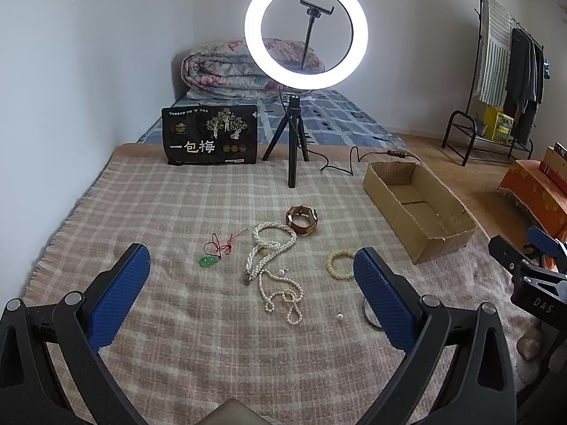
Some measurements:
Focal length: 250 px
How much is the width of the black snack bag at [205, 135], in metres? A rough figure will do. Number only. 0.14
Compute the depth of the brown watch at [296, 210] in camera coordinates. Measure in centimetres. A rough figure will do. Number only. 46
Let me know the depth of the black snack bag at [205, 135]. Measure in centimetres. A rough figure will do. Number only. 59
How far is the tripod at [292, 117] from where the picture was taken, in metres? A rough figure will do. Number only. 0.54
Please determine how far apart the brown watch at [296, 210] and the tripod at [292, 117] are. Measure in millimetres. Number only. 216
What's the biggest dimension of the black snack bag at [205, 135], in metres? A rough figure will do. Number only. 0.24
